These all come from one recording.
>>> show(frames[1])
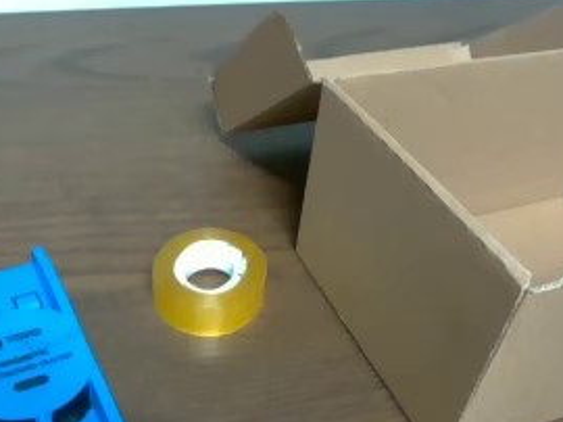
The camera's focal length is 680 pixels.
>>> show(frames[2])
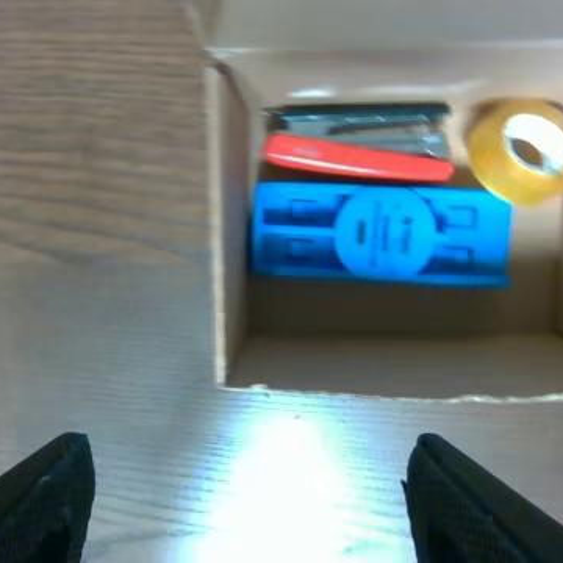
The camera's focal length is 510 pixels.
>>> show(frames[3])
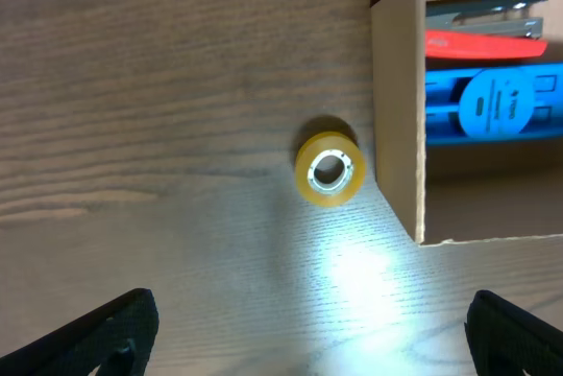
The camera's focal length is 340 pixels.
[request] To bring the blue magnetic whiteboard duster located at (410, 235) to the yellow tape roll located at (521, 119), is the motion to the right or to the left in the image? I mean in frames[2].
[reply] right
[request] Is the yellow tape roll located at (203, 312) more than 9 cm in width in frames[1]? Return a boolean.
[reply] false
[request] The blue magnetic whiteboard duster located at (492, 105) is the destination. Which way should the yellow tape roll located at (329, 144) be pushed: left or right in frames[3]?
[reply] right
